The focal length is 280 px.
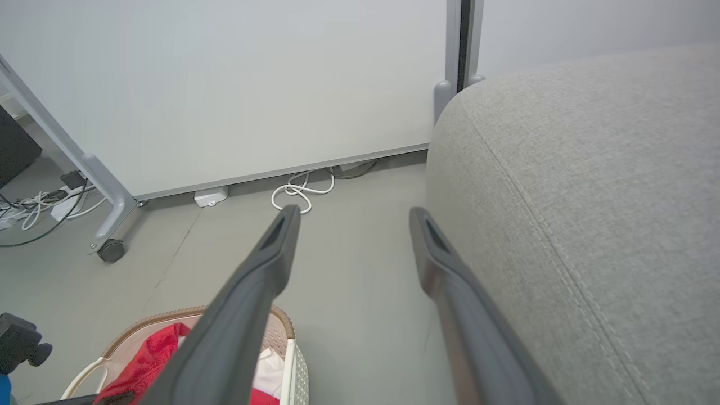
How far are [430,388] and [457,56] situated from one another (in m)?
0.650

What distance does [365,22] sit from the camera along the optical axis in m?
0.551

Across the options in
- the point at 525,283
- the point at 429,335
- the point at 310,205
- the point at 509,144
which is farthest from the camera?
the point at 310,205

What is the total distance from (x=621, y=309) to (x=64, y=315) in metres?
1.013

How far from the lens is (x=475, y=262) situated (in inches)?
9.98

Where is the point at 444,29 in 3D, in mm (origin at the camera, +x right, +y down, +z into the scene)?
(181, -359, 566)

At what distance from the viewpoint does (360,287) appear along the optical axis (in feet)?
1.820

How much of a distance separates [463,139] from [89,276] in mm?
983

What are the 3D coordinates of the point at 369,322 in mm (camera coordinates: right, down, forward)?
(21, 224, 500)

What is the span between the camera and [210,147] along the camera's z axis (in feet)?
2.377

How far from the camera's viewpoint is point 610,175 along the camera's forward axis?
185 millimetres

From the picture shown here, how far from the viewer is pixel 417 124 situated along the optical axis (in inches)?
28.07

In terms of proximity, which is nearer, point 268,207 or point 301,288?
point 301,288

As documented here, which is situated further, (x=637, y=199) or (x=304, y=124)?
(x=304, y=124)

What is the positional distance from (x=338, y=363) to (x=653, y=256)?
1.460 feet

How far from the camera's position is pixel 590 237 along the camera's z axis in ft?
0.543

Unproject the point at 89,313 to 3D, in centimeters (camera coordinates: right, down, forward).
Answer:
(-64.0, 27.1, 62.1)

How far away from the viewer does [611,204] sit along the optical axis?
0.562 ft

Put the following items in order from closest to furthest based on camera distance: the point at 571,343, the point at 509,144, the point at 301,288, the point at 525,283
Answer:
the point at 571,343, the point at 525,283, the point at 509,144, the point at 301,288

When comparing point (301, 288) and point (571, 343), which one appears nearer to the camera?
point (571, 343)

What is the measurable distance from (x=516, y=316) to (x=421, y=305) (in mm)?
339

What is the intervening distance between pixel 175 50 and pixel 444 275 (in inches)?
28.44

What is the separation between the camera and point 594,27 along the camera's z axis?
0.561 m
